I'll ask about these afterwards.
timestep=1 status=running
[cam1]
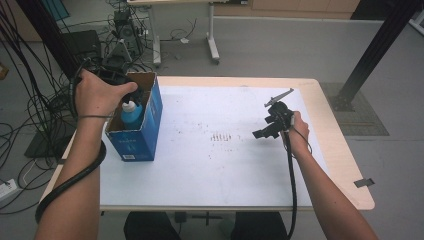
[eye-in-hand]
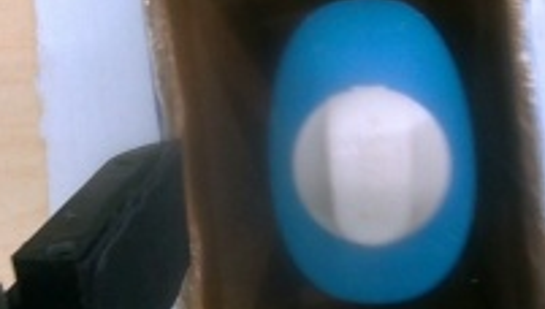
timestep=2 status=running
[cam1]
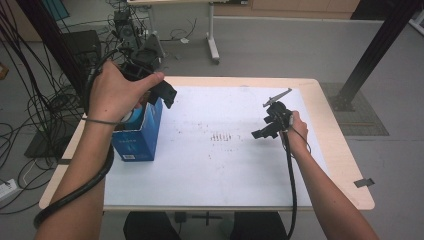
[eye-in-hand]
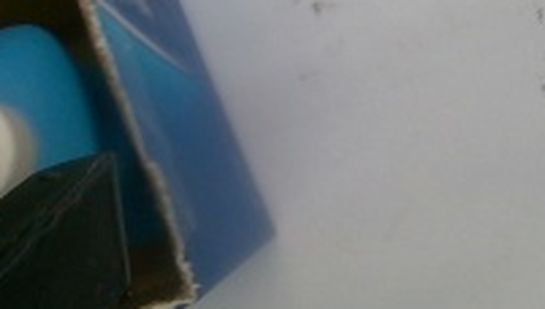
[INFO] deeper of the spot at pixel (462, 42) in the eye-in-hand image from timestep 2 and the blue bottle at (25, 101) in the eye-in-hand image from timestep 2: the spot at pixel (462, 42) in the eye-in-hand image from timestep 2
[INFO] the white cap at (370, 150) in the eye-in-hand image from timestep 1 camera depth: 11.3 centimetres
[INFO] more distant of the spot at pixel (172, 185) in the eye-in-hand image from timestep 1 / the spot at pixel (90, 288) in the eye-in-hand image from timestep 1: the spot at pixel (172, 185) in the eye-in-hand image from timestep 1
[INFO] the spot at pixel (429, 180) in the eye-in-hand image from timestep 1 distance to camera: 11.5 centimetres
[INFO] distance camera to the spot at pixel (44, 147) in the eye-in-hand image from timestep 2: 19.2 centimetres
